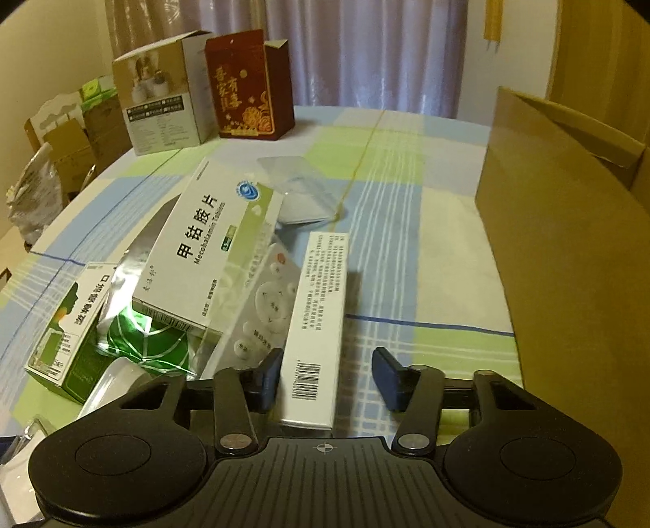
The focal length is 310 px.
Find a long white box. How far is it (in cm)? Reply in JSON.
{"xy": [317, 320], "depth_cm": 15.2}
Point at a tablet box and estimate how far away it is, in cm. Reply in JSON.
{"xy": [207, 243], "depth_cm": 18.1}
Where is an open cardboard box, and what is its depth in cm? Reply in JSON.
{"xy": [569, 243], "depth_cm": 11.7}
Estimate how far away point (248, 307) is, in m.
0.162
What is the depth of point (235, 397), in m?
0.077
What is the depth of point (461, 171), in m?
0.333
